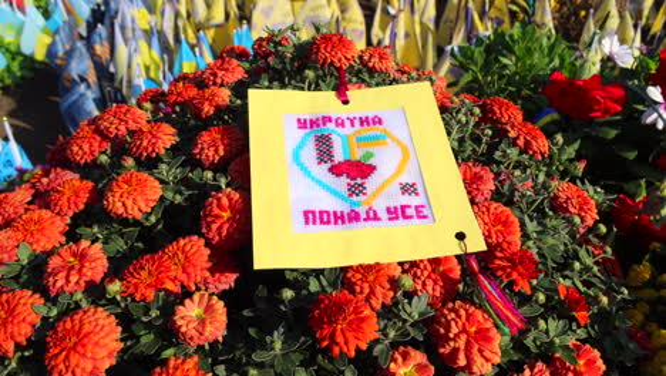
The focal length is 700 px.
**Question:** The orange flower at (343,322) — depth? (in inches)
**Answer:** Its depth is about 18.5 inches.

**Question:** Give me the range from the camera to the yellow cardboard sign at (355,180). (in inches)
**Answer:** 21.3 inches.

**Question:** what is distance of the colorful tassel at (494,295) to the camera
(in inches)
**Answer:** Roughly 19.5 inches from the viewpoint.

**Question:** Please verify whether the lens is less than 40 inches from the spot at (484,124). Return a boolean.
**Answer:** true

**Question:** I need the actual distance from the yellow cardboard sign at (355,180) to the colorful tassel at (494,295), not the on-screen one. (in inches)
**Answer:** Looks like 5.3 inches.

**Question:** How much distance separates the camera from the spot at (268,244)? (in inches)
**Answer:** 19.6 inches or so.

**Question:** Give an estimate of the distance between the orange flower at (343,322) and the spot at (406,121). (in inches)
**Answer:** I get 7.6 inches.

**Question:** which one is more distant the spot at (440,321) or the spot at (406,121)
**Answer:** The spot at (406,121), it's more distant.

